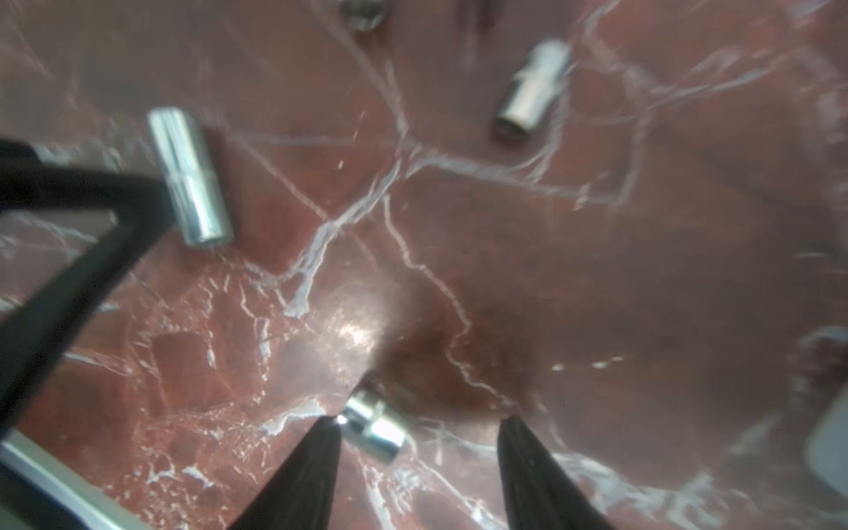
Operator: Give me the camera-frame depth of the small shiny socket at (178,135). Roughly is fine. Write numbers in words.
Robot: eleven centimetres
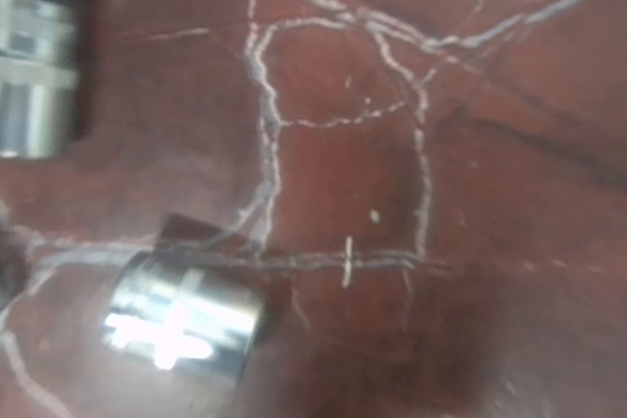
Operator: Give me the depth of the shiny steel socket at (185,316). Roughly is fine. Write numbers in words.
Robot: nine centimetres
